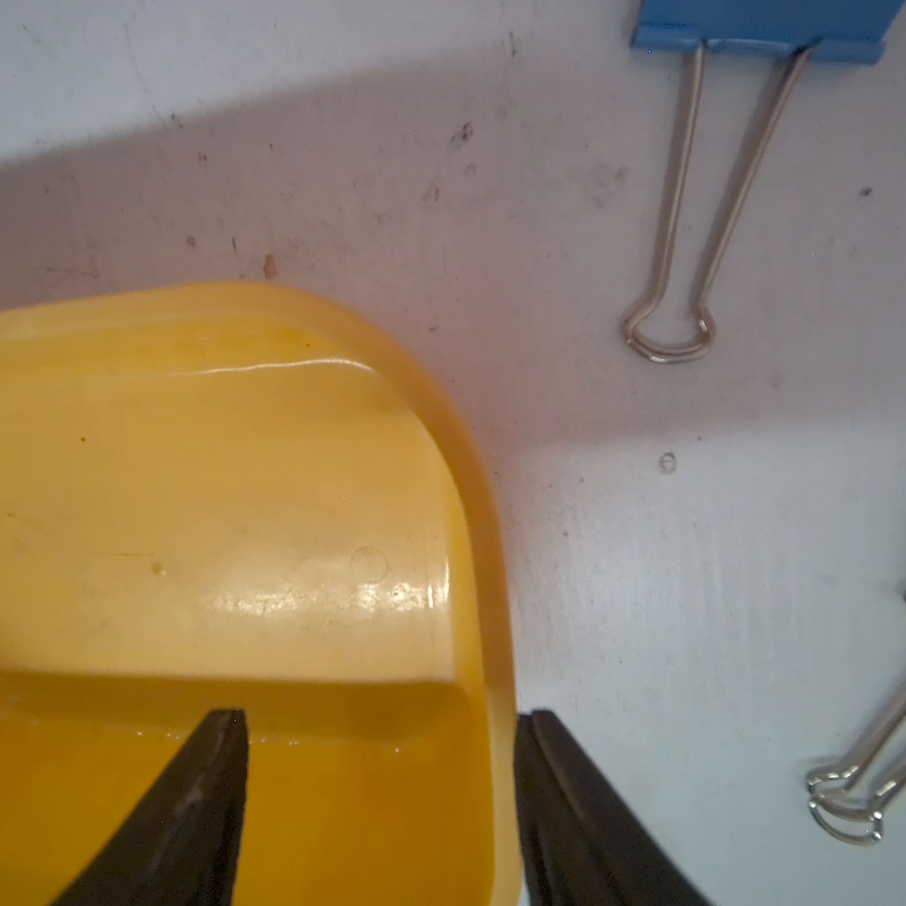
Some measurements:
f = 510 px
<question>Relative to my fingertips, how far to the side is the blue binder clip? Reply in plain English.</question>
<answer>8.8 centimetres to the right to line up with the blue binder clip.</answer>
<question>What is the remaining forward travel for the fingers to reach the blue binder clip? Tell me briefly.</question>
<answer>Approx. 7.6 centimetres.</answer>
